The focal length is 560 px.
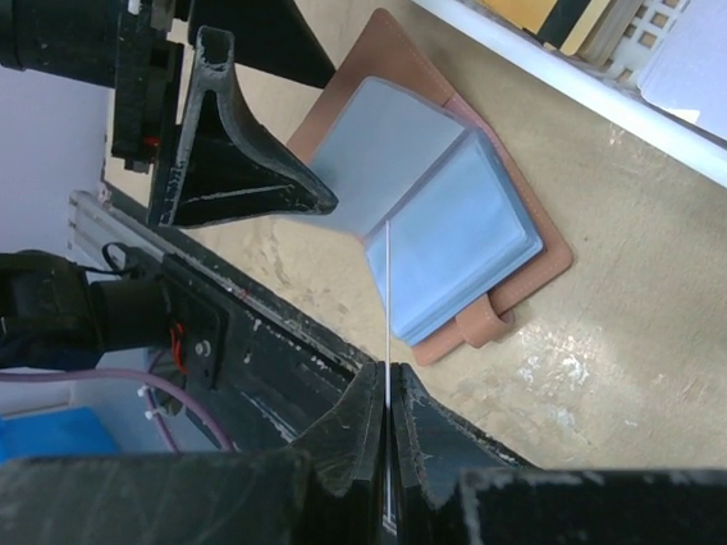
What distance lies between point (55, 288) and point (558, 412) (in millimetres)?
375

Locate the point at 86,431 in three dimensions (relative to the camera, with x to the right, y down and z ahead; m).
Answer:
(-0.322, 0.186, 0.661)

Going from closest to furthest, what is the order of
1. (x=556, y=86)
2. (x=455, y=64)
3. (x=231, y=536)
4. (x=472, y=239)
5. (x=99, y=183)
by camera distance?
(x=231, y=536), (x=556, y=86), (x=472, y=239), (x=455, y=64), (x=99, y=183)

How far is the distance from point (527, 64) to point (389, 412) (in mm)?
155

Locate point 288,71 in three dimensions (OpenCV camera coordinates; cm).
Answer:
(-3.9, -10.7, 29.9)

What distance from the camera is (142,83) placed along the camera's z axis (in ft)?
0.668

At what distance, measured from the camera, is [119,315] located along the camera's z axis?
1.538ft

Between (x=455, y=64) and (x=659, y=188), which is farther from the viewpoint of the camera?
(x=455, y=64)

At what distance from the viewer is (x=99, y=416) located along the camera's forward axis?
687mm

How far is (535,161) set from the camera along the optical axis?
0.817ft

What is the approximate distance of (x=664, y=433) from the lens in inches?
8.35

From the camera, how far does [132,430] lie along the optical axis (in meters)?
0.611

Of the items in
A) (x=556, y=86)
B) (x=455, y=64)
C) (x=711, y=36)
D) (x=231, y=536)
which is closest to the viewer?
(x=231, y=536)

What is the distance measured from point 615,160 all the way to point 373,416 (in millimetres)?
174

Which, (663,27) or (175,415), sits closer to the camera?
(663,27)

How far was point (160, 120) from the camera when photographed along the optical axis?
0.716 feet

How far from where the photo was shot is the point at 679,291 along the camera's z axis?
206mm

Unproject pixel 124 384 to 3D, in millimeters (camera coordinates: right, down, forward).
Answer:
(-260, 123, 620)

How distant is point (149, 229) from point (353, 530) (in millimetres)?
570

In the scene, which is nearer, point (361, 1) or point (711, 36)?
point (711, 36)

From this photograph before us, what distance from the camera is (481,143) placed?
0.257 m

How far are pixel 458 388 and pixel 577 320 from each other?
78 mm

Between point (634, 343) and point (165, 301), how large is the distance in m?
0.398
